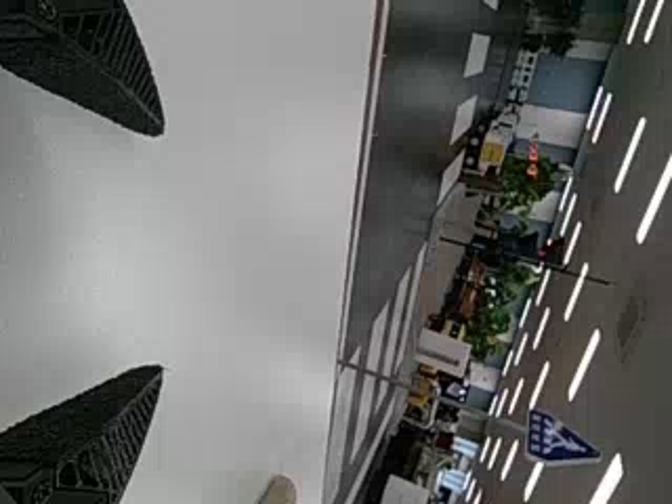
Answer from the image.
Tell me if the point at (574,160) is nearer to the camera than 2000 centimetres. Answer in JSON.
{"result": true}

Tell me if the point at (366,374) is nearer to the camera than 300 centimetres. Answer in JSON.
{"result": false}

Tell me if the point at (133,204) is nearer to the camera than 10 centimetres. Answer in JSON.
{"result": false}

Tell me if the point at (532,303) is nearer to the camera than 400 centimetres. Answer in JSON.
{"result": false}

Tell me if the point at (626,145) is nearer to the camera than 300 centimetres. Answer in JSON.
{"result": false}

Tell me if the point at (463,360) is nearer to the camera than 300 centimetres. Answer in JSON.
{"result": false}

